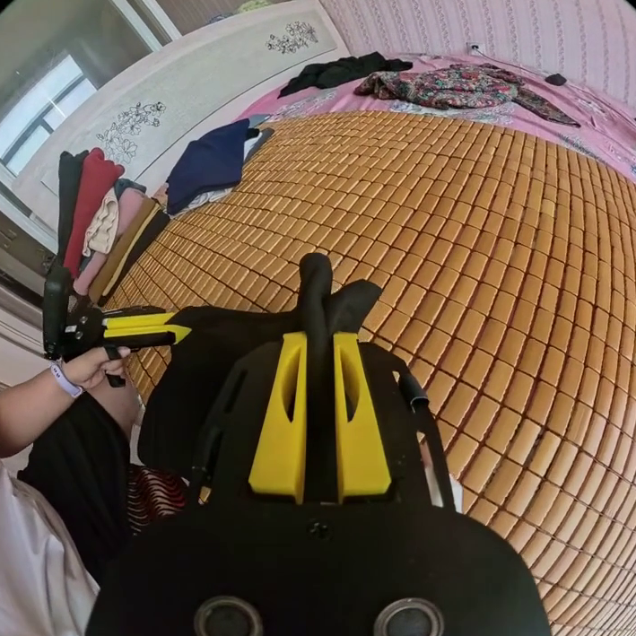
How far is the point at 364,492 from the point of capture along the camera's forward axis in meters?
0.053

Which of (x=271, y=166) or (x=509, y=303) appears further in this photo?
(x=271, y=166)

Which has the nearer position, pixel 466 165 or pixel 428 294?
pixel 428 294

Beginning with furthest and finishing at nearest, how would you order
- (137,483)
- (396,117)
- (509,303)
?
1. (396,117)
2. (137,483)
3. (509,303)

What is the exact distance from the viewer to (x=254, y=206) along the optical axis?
446mm

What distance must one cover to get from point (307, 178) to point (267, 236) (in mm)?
145

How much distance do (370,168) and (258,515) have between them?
0.468m

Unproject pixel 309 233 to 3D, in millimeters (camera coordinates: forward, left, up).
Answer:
(354, 13, 122)

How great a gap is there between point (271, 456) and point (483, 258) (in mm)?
291

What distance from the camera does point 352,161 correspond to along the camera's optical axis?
41.4cm

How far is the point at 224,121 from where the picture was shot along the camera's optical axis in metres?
0.872

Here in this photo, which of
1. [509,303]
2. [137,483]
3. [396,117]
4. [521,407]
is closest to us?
[521,407]

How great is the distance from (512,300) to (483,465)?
0.536ft

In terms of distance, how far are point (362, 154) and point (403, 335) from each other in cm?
36.7

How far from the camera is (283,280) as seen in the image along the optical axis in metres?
0.324

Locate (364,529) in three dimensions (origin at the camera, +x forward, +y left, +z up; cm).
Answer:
(4.1, -1.0, -4.4)

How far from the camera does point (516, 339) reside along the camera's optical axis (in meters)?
0.194

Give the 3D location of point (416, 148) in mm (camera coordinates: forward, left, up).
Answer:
(380, -177, 311)

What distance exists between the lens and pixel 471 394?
0.189 meters

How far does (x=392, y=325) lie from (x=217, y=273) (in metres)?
0.282

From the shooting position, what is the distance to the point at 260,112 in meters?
0.825

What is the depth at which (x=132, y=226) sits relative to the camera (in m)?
0.523
